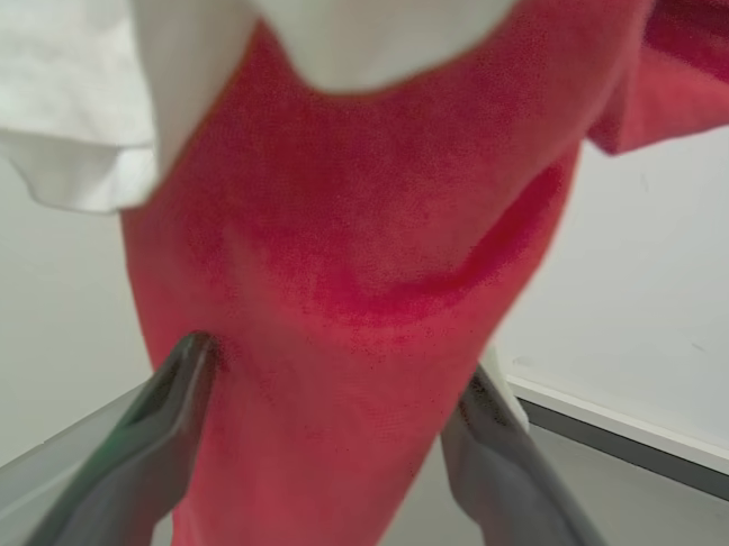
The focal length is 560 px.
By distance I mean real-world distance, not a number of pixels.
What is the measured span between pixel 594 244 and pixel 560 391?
0.756 feet

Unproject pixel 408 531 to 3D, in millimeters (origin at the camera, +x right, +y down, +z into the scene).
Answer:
(54, 320, 659)

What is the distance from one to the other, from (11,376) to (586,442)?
0.754 metres

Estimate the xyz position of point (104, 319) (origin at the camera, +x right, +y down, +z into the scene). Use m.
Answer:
(-0.354, 0.063, 0.722)

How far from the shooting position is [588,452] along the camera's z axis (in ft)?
2.433

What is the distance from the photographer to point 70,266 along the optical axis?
2.227ft

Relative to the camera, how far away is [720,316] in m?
0.605

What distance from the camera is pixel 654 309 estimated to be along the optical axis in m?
0.652

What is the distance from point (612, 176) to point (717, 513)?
40.6 centimetres

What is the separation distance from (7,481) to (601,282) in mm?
781

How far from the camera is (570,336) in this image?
73.9 cm

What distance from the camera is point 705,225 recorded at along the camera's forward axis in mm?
579

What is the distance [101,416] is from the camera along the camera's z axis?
733 millimetres

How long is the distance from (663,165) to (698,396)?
0.279m

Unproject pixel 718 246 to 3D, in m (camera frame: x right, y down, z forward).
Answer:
(0.360, -0.026, 0.580)

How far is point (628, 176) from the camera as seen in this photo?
0.612m

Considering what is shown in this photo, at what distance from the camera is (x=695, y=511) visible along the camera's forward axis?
2.076 ft
